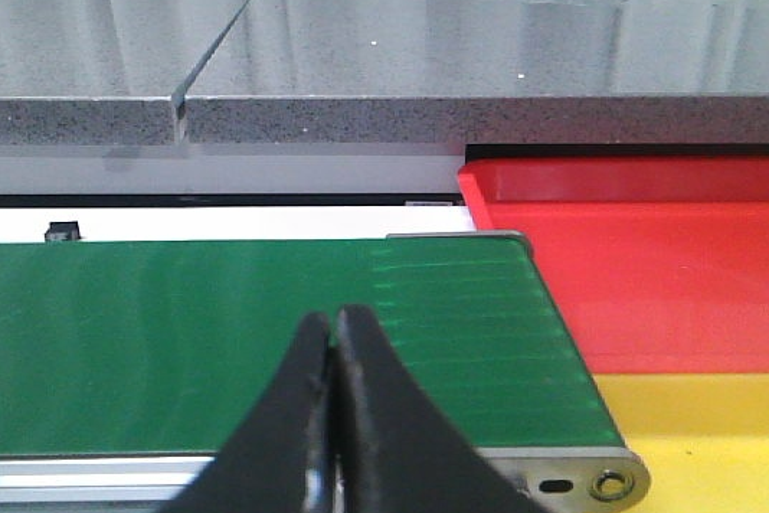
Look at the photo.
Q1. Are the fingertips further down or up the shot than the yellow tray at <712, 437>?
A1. Up

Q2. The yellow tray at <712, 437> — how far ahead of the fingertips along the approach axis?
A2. 6.4 in

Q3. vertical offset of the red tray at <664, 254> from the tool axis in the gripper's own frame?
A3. 6.0 in down

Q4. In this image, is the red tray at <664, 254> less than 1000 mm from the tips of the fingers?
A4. Yes

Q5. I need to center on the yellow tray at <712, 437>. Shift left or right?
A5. Right

